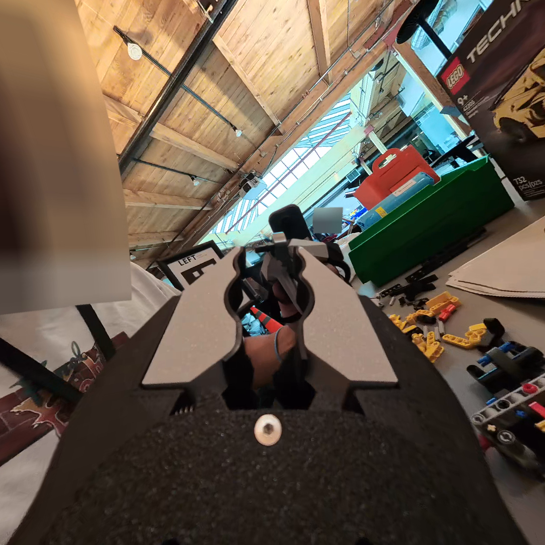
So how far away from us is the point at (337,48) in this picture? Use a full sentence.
Along the camera's viewing axis, the point at (337,48) is 167.0 in out.
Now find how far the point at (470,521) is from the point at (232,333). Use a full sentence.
The 3D distance between the point at (232,333) and the point at (470,521) comes to 2.5 in.
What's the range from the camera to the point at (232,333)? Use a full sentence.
The photo places the point at (232,333) at a depth of 3.0 in.
